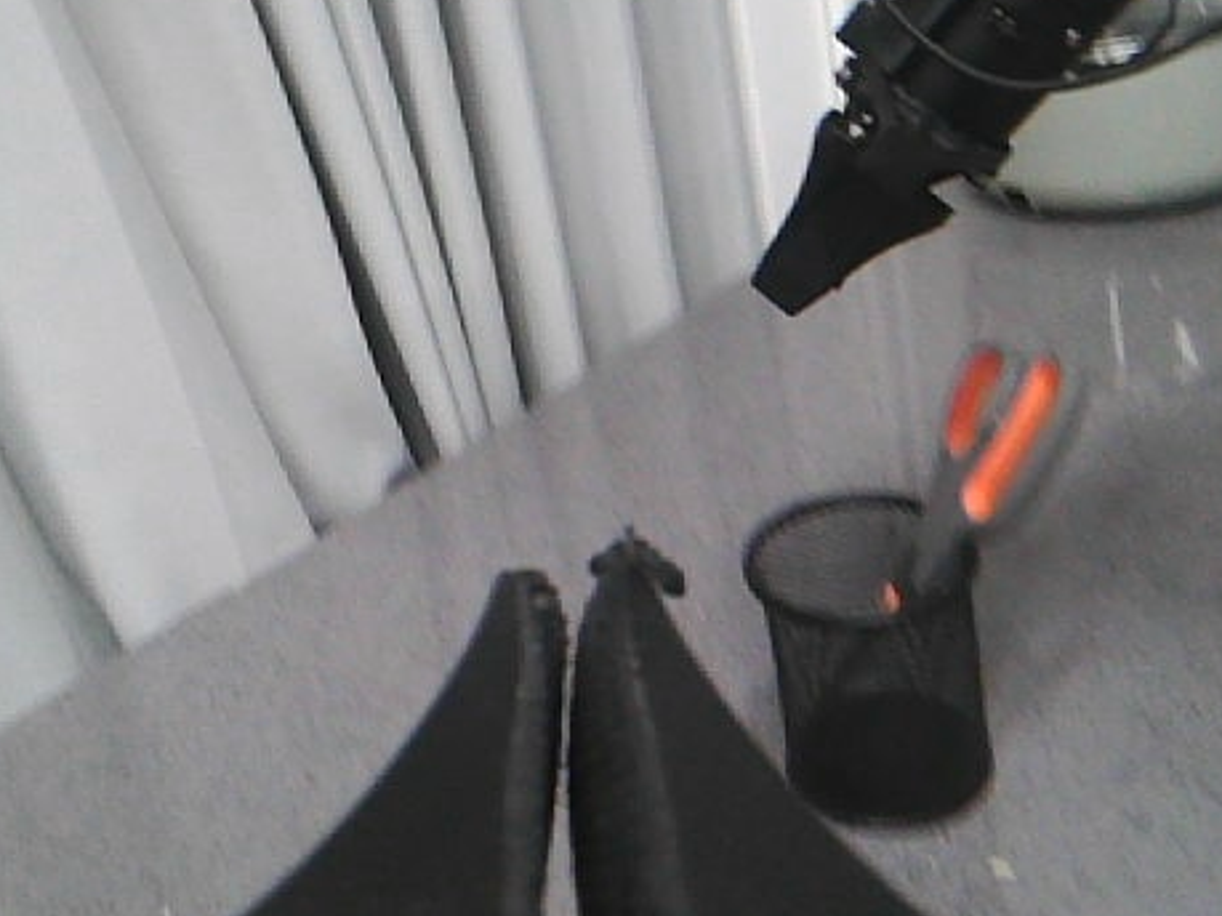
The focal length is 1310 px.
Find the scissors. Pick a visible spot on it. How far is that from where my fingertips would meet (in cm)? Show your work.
Where the fingertips would meet: at (567, 664), depth ≈ 11.6 cm
Scissors: at (1010, 416), depth ≈ 49.9 cm
Forward = object depth - fingertip depth = 49.9 - 11.6 = 38.3 cm
Right of the fingertips ≈ 16.7 cm
Down from the fingertips ≈ 1.5 cm
Total distance = √(forward² + right² + down²) = √(38.3² + 16.7² + 1.5²) = 41.8 cm
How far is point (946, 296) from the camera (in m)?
0.981
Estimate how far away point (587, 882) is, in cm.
9.4
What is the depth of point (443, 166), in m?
0.879
